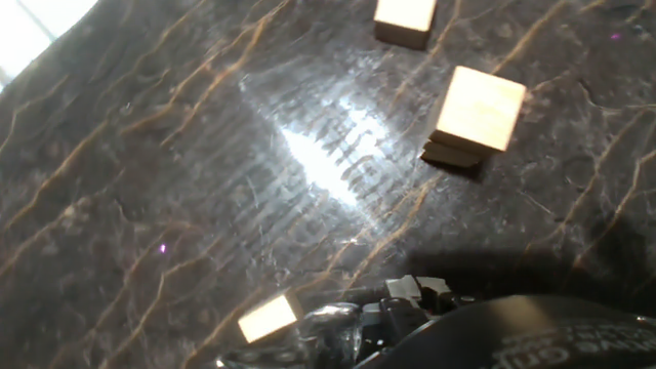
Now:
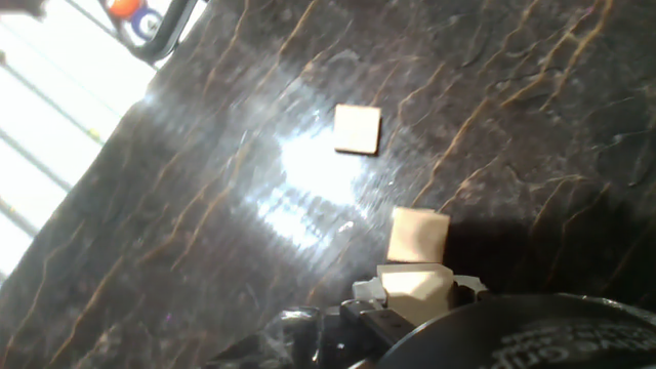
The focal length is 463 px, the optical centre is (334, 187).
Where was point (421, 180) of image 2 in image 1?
hidden
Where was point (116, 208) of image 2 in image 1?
[103, 69]
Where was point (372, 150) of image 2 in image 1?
[423, 29]
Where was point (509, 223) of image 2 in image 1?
[573, 151]
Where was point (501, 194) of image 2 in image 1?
[569, 115]
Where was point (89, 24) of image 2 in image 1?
out of view
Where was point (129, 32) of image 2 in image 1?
out of view
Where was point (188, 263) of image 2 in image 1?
[178, 146]
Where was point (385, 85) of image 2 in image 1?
out of view
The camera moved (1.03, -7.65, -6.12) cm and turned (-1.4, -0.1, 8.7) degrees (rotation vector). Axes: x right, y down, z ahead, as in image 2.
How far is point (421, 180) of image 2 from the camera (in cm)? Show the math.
Match in image 1: hidden, so can't triangulate
Depth ≈ 34.5 cm
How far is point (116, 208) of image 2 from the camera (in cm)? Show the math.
Match in image 1: (103, 69)
Lens distortion: small
With the camera's turn undone = (103, 69) rotated by (1.4, 0.1, -8.7) degrees = (87, 94)
Parallax in y = 94 - 208 = -114 px
Pixels from centre = 94 - 187 = -93 px
Depth = (focal length × move down - pixels from centre × move ahead) / parallax = (463 × (-7.65) - (-93) × (-6.12)) / (-114) = (-3541.95 - 569.16) / (-114) = -4111.11 / (-114) = 36.1 cm
